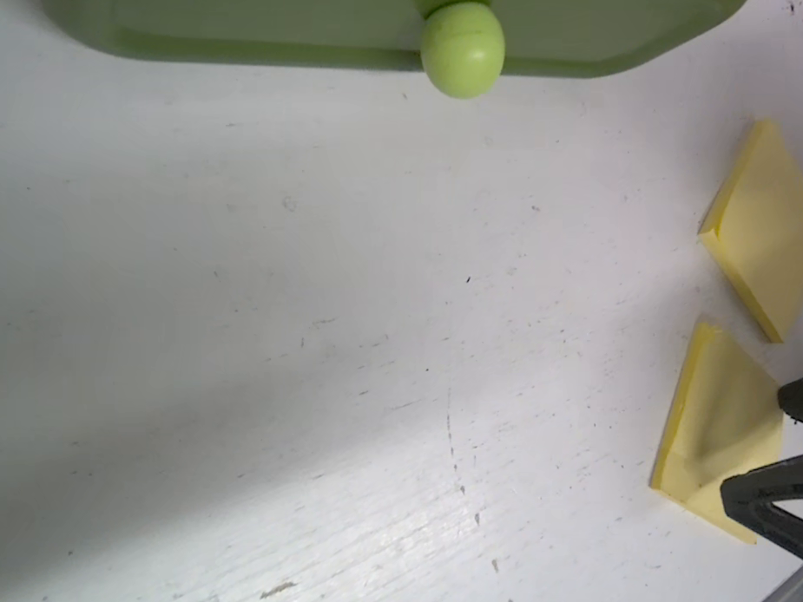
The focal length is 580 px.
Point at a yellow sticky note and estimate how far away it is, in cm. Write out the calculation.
Position in the image: (725, 420)
Edge pixels: (702, 517), (746, 353)
Size in pixels = sqrt((746 - 702)^2 + (517 - 353)^2) = 170 px
True size: about 7.8 cm
Depth = focal length * true size / size in pixels = 580 * 7.8 / 170 = 26.6 cm
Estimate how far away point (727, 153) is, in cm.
28.8
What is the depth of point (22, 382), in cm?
14.2
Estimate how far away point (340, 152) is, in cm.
18.4
